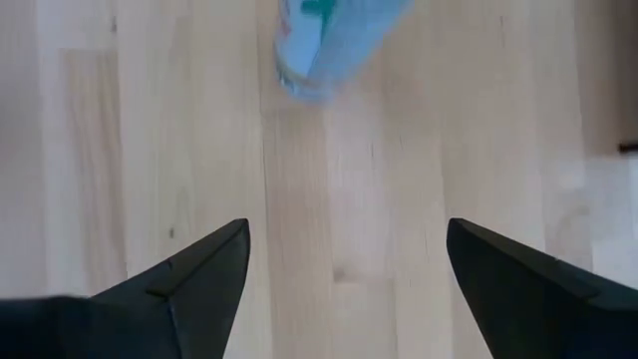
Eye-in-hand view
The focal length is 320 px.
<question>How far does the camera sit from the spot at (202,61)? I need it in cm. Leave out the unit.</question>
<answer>22.7</answer>
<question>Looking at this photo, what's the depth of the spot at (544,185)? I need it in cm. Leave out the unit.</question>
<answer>27.9</answer>
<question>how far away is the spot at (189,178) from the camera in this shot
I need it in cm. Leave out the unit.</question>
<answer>22.4</answer>
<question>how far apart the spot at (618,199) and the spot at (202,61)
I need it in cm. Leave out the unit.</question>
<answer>37.7</answer>
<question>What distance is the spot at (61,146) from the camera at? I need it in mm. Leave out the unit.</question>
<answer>209</answer>
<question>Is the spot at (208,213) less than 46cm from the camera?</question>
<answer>Yes.</answer>
